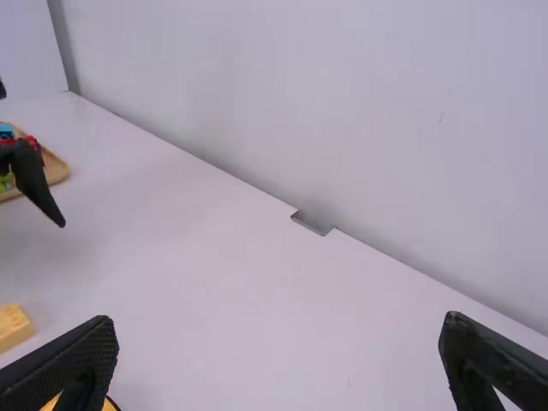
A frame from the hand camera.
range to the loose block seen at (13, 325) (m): 0.31
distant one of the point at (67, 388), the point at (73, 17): point at (73, 17)
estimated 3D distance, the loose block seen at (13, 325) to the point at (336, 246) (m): 0.38
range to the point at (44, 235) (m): 0.43
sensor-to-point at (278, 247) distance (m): 0.47
